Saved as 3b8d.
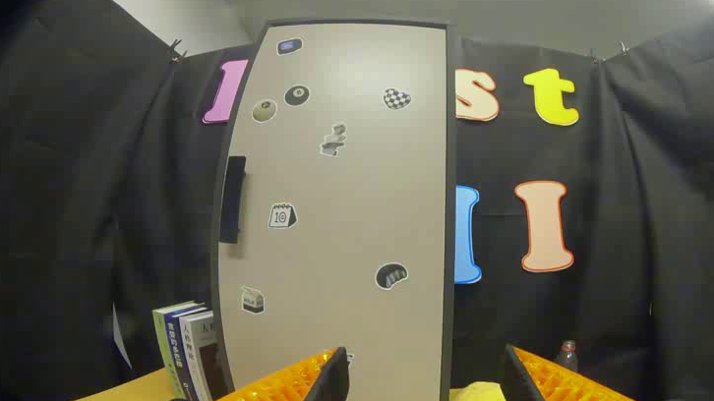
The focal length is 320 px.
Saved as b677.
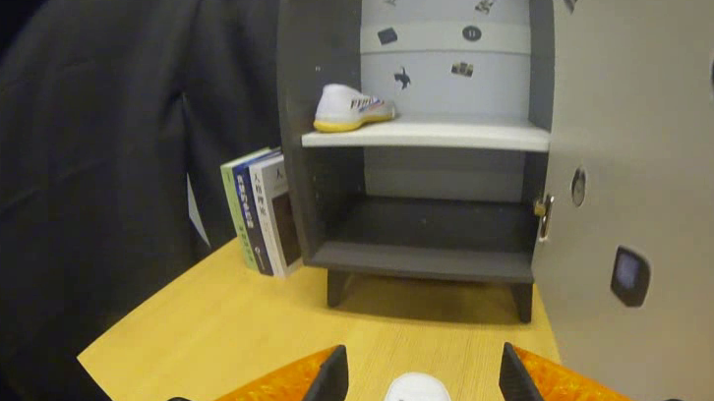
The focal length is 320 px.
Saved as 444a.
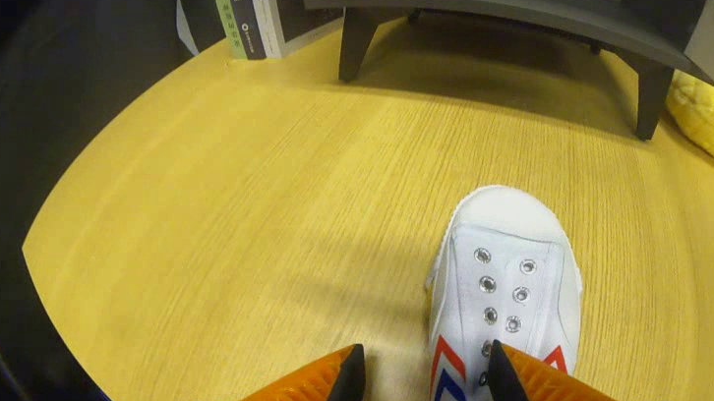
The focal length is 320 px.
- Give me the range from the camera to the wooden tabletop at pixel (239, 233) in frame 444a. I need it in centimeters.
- about 22.1 cm
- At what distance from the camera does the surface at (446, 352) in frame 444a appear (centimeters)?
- about 12.0 cm
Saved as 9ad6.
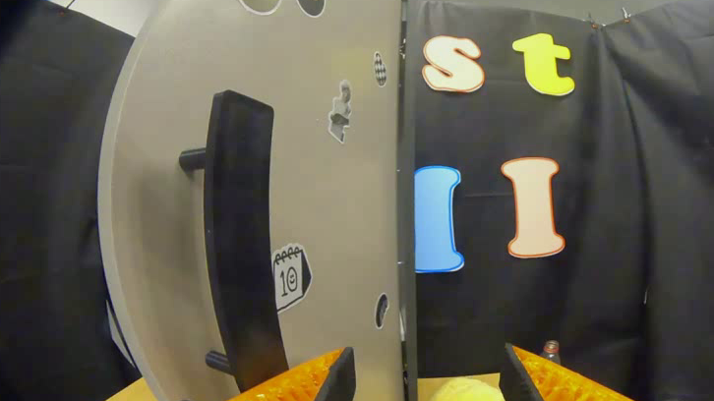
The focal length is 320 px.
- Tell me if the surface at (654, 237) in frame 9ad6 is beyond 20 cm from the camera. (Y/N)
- Y
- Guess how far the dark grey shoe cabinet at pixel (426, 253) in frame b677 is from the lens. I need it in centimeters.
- about 45.2 cm
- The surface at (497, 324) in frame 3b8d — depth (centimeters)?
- about 88.7 cm
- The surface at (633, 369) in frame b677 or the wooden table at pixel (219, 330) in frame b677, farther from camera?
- the wooden table at pixel (219, 330) in frame b677
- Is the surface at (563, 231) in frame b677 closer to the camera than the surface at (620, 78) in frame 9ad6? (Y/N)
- Y
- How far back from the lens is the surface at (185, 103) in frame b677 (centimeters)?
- about 92.1 cm
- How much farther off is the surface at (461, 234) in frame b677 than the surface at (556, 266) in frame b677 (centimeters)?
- about 21.2 cm
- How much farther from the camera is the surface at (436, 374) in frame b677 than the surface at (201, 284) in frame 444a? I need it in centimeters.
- 14.5 cm
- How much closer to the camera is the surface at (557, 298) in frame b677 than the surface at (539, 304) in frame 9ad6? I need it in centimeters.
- 45.5 cm
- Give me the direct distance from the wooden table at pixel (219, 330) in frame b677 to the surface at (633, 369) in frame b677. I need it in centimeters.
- about 56.0 cm
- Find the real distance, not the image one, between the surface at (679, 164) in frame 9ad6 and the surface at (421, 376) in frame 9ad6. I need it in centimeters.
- about 98.6 cm
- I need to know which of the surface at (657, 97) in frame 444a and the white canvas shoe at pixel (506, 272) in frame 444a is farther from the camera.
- the surface at (657, 97) in frame 444a
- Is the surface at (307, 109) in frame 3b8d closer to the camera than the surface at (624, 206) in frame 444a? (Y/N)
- N
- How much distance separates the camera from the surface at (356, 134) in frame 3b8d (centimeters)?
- about 51.2 cm
